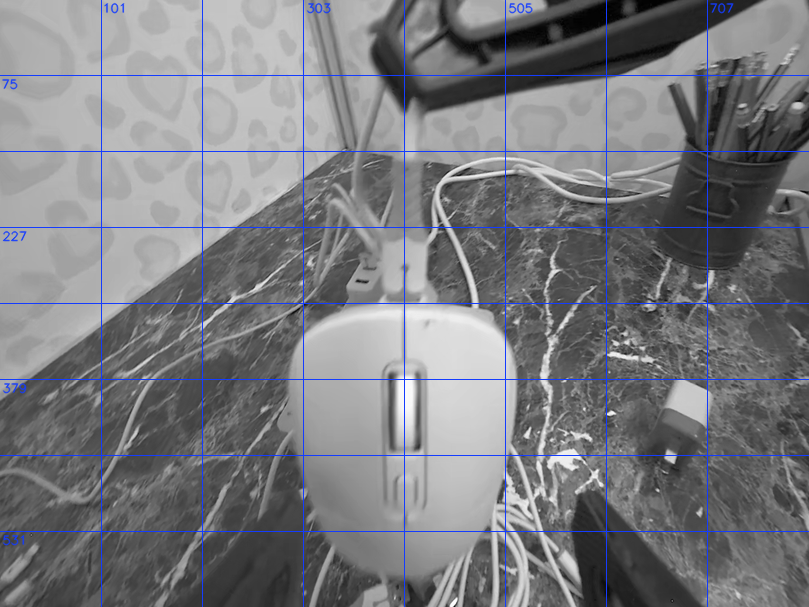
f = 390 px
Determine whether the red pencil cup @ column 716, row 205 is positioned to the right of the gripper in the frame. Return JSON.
{"estimate": true}

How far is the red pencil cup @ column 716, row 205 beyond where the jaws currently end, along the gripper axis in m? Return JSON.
{"estimate_m": 0.321}

